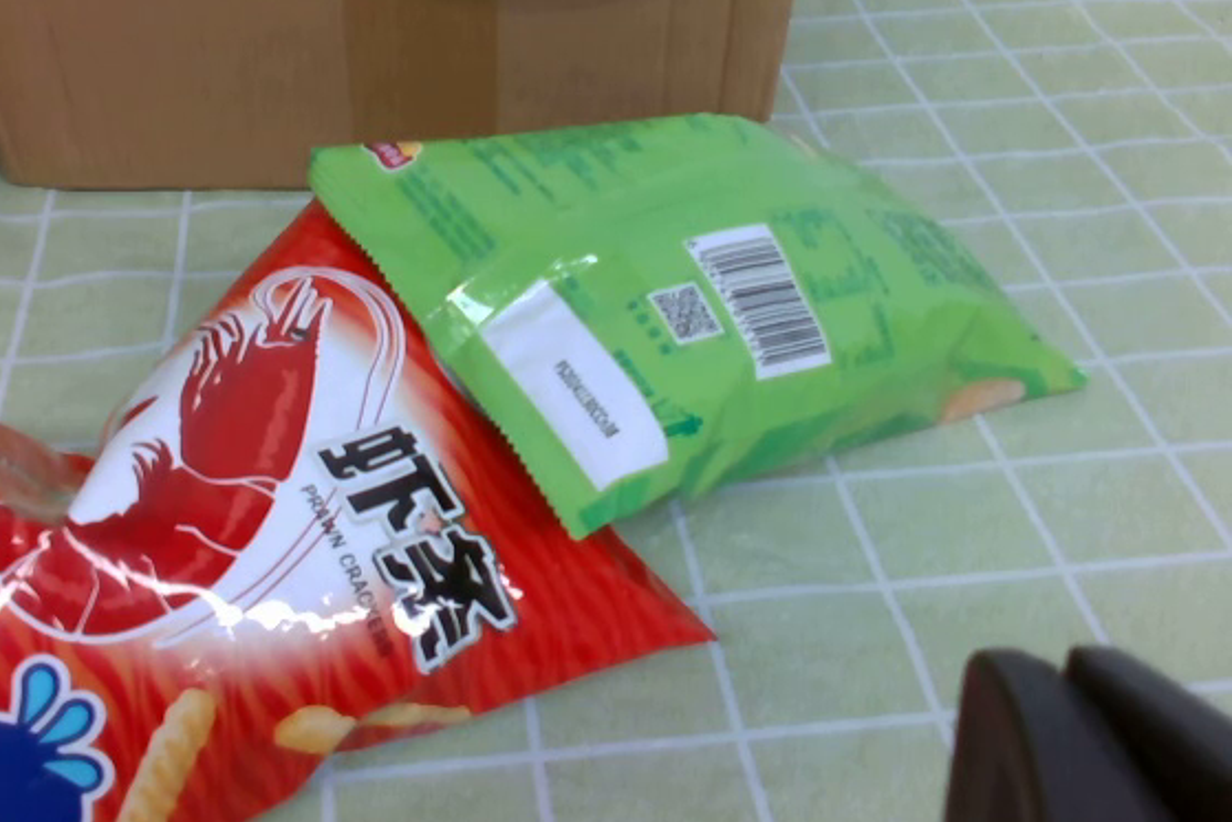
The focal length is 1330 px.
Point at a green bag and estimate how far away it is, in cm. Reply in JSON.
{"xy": [704, 305], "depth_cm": 31.7}
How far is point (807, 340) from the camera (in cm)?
32.5
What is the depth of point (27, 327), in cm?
43.8
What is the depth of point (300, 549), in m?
0.287
